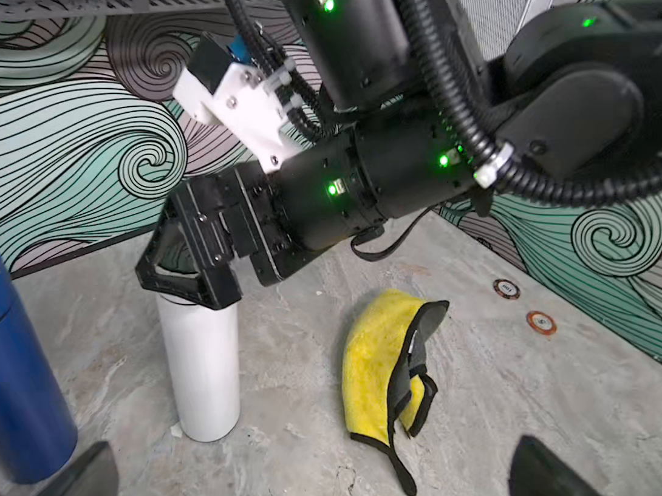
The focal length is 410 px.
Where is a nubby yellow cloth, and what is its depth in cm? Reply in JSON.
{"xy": [388, 387], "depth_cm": 45.3}
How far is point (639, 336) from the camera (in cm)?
65.0
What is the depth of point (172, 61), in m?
0.606
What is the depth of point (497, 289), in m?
0.652
